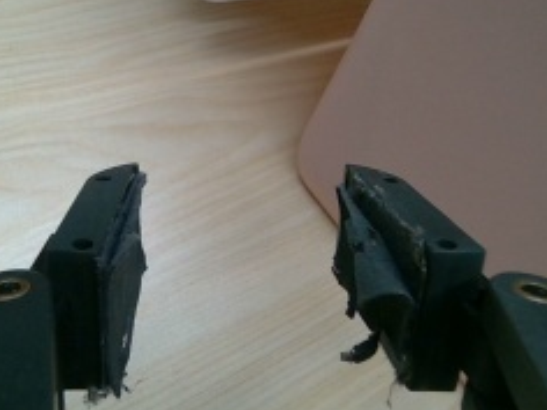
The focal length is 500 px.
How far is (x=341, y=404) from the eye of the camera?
166mm

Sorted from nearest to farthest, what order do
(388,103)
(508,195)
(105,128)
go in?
(508,195) → (388,103) → (105,128)

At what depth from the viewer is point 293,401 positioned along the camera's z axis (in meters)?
0.161

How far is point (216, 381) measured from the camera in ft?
0.511

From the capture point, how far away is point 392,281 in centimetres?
8.3

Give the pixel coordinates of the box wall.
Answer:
[520,112]

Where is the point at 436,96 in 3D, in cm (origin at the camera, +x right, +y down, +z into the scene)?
(4.7, -3.2, 15.4)

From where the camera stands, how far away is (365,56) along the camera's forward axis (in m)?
0.171

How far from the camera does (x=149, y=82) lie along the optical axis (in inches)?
8.87

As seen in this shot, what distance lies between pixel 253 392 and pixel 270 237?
0.059 meters

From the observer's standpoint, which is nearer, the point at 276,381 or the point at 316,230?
the point at 276,381

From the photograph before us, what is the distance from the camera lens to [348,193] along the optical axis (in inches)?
4.26

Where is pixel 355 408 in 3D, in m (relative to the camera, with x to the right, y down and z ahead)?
(0.025, 0.064, 0.167)

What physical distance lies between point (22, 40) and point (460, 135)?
0.614 ft

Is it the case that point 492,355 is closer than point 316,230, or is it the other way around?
point 492,355

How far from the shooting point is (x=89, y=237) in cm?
7.5

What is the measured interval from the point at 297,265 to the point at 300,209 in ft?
0.087

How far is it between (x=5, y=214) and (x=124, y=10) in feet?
0.455
